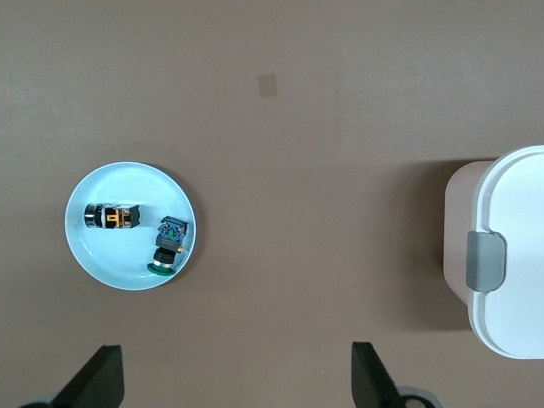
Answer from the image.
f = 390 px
If I'm looking through this camera, how far away is the point at column 288, row 215, in inches? Number only.
Answer: 22.0
If I'm looking through this camera, how far away is the point at column 276, row 13, in inches? Number only.
Answer: 20.4
If I'm looking through this camera, how far away is the point at column 541, row 398, in inches? Number only.
Answer: 23.8
If I'm looking through this camera, how far away is the point at column 400, row 87, in inches? Number only.
Answer: 21.0
